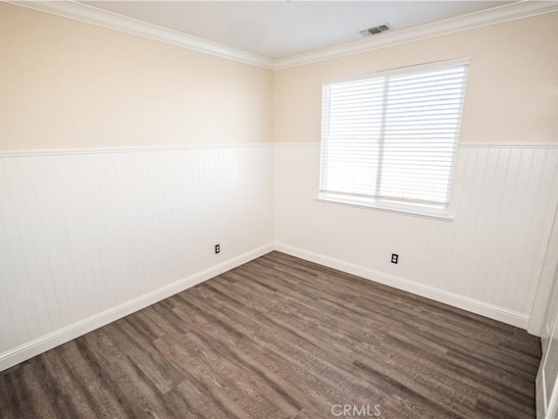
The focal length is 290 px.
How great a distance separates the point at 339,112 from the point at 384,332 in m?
2.30

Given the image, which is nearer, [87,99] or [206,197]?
[87,99]

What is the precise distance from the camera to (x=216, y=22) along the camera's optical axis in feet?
7.97

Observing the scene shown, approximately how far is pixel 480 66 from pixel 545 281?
178cm

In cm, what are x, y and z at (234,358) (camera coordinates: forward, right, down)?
(220, -34, 112)

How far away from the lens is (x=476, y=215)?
2.68 metres

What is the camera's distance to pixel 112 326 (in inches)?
100

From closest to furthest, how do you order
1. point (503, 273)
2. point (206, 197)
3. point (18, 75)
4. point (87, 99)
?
point (18, 75) < point (87, 99) < point (503, 273) < point (206, 197)

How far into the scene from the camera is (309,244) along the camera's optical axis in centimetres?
394

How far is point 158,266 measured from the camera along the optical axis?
2914 mm

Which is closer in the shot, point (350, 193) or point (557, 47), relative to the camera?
point (557, 47)

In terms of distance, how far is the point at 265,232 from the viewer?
13.6ft

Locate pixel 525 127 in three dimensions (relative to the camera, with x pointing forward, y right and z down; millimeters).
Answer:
(2373, 1897, -637)

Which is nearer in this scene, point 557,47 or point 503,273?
point 557,47

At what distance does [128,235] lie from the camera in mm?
2627

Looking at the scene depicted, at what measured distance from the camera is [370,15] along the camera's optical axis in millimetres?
2370

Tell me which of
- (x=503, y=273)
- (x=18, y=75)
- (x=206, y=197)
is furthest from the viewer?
(x=206, y=197)

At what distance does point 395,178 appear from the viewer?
3116mm

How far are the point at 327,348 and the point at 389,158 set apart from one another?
6.43ft

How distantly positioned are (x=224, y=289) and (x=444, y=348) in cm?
208

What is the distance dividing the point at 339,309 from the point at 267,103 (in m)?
2.59

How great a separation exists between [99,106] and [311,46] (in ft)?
7.07

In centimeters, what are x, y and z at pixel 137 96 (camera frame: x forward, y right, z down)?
(250, -124, -98)
